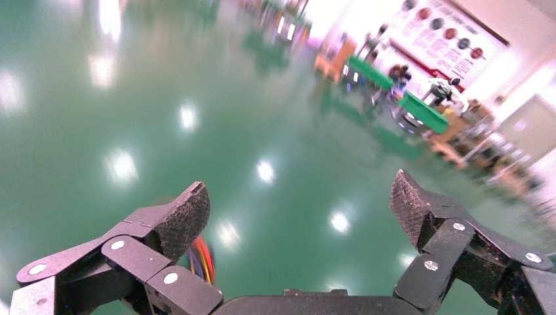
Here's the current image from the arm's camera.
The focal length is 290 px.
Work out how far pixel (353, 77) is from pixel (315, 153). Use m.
2.72 m
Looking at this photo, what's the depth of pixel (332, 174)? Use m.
2.50 m
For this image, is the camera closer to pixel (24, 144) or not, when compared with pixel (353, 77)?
yes
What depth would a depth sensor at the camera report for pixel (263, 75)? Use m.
3.21 m
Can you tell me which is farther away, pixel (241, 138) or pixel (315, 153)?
pixel (315, 153)
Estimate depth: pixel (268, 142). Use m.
2.34 m
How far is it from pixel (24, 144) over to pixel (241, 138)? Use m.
1.26 m
